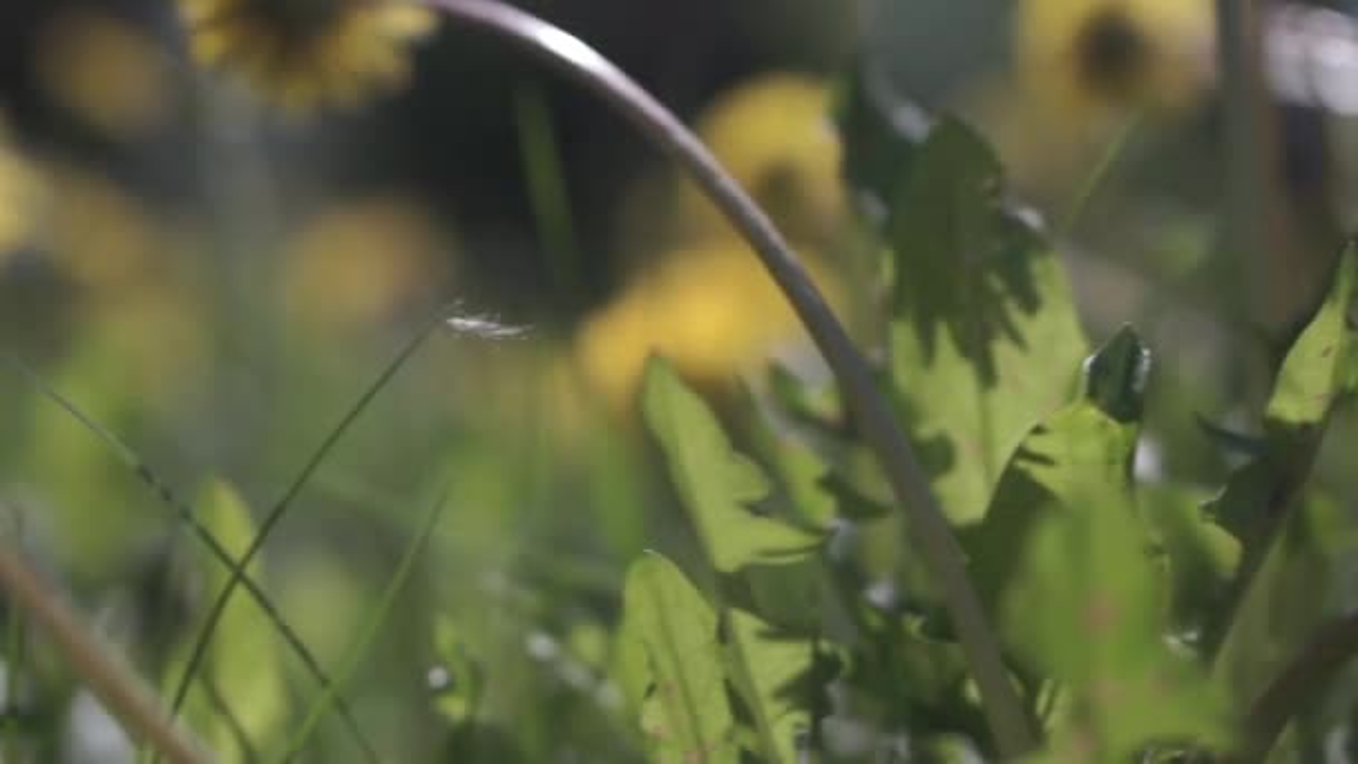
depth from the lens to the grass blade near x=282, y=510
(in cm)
about 36.0cm
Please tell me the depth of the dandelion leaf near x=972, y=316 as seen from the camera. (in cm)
about 39.9cm
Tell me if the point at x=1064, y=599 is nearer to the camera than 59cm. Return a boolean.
true
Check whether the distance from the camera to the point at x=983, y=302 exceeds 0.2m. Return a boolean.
true
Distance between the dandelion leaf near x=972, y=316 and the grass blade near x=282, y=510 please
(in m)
about 0.088m
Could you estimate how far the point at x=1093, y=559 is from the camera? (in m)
about 0.266m
